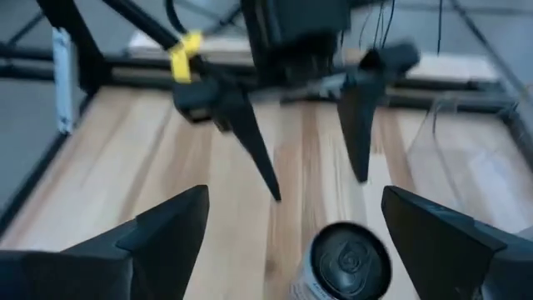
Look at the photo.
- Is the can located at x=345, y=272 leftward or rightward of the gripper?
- Right.
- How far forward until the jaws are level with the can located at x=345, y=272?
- 1.3 inches.
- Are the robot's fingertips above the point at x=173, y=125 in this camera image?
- No.
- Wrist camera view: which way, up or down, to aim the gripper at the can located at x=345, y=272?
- Down.
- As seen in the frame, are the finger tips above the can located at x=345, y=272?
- Yes.
